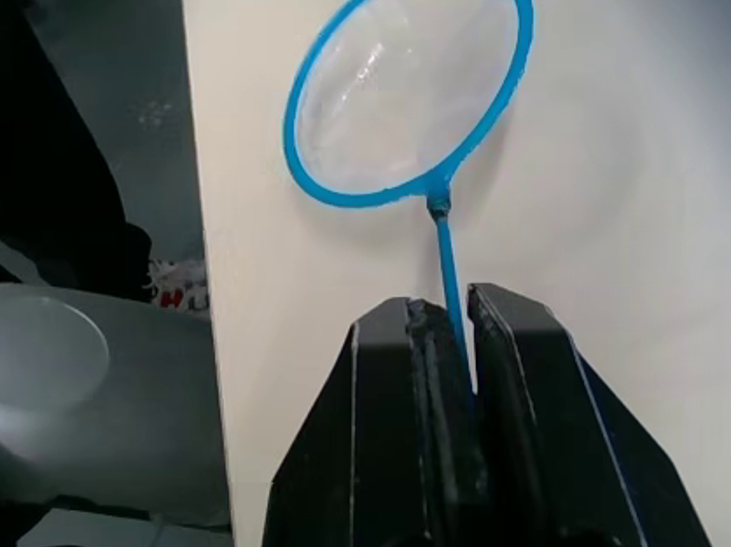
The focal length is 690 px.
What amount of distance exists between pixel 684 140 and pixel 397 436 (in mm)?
121

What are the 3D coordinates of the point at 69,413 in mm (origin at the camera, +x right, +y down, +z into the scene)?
(-123, 58, 293)

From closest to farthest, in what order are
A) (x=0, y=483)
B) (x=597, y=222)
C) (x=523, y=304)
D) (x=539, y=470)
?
1. (x=539, y=470)
2. (x=523, y=304)
3. (x=597, y=222)
4. (x=0, y=483)

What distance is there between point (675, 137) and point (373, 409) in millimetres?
119

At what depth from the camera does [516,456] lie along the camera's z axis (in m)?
0.063

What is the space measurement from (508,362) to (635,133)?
10.7 centimetres

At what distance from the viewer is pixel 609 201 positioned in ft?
0.488

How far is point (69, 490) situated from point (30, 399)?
4.7 centimetres

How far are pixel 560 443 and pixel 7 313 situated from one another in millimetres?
288

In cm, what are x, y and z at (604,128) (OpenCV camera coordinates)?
(5.6, -3.4, 15.8)

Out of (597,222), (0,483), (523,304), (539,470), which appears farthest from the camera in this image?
(0,483)

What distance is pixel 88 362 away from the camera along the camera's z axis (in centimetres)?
30.6

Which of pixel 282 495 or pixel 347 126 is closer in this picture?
pixel 282 495

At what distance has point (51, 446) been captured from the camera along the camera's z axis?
0.952 feet

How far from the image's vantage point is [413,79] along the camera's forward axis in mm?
175

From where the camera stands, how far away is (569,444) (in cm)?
6.1

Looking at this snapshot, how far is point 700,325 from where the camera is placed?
5.15 inches

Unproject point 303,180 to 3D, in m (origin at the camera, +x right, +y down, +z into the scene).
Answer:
(-0.015, -0.022, 0.163)

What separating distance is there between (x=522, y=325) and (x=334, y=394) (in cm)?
2.2

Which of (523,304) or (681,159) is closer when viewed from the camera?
(523,304)

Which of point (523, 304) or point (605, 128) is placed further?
point (605, 128)

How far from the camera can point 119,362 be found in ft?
1.031

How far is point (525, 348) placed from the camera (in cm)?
7.0
